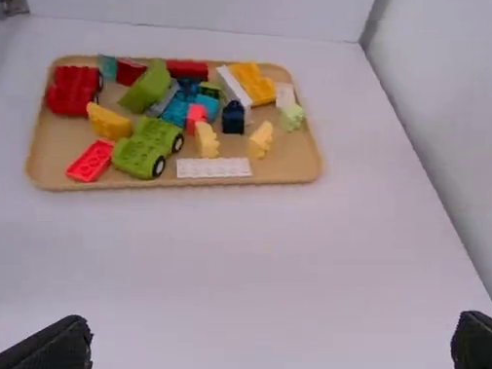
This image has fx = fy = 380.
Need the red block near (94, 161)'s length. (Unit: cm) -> That's around 6.5 centimeters.
